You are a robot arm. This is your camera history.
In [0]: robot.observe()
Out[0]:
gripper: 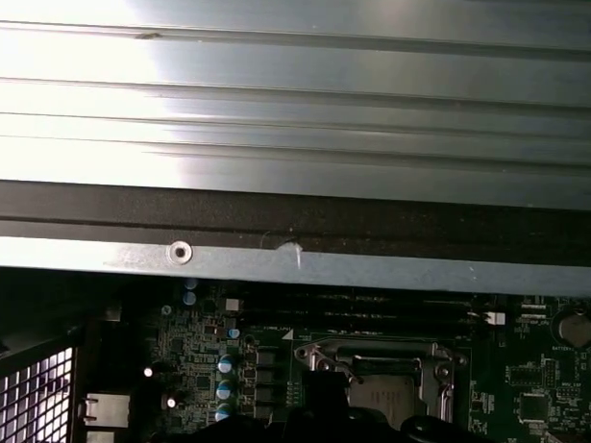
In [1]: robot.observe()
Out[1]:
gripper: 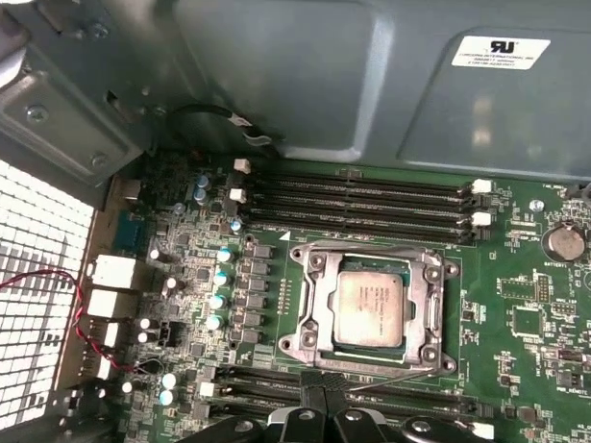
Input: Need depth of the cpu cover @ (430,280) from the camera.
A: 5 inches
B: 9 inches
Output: B: 9 inches
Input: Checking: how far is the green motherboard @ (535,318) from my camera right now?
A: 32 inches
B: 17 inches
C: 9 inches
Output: C: 9 inches
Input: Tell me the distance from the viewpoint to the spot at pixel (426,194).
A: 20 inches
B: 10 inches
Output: B: 10 inches
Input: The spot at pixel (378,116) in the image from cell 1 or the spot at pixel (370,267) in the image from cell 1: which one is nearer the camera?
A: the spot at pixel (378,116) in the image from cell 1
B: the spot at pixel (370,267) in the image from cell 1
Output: A: the spot at pixel (378,116) in the image from cell 1
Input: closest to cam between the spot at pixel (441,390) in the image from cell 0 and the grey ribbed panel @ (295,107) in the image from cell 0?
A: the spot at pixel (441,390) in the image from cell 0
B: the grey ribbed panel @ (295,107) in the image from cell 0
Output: A: the spot at pixel (441,390) in the image from cell 0
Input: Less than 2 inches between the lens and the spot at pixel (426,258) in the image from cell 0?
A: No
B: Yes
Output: A: No
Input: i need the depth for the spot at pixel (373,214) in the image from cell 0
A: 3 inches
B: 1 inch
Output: A: 3 inches
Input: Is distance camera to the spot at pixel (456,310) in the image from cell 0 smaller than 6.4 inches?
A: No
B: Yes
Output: A: No
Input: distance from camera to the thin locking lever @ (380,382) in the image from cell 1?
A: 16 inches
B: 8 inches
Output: B: 8 inches
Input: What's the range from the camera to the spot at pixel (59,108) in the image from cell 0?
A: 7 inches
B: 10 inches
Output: B: 10 inches
